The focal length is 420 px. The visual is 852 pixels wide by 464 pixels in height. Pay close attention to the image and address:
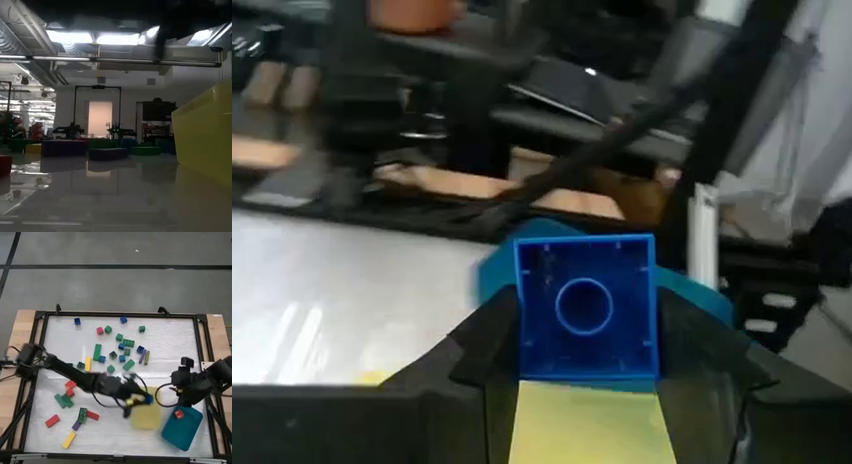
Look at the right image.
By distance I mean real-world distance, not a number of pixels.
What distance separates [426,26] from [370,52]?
331 millimetres

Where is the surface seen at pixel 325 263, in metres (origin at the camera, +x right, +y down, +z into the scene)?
(-0.193, 0.028, 0.367)

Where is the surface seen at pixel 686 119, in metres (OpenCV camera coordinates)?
(0.155, -0.121, 0.454)

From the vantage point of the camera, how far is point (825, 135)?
9.197 feet

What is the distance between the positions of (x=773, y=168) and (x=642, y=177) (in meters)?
2.586

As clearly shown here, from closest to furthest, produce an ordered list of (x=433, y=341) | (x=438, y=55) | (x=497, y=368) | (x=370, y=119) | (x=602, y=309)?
(x=497, y=368)
(x=602, y=309)
(x=433, y=341)
(x=370, y=119)
(x=438, y=55)

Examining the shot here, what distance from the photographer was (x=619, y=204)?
686 mm

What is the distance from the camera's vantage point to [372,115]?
38.3 centimetres

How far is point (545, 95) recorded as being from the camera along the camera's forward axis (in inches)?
30.06

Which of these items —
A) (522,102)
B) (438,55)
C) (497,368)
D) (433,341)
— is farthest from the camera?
(522,102)

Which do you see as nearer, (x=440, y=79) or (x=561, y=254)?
(x=561, y=254)

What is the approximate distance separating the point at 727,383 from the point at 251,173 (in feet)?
1.753

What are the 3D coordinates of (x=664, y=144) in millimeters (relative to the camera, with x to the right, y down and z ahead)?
(225, -161, 779)

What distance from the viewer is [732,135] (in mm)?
466

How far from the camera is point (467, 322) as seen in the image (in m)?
0.082

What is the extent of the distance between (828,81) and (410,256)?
310.2 cm

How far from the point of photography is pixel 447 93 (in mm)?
687

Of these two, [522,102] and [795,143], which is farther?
[795,143]

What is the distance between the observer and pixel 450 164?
0.748m

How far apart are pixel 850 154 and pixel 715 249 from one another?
122.34 inches

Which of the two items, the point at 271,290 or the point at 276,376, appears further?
the point at 271,290

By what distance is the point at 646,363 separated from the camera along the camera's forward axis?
9.5 cm

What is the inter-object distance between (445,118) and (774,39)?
0.488 m
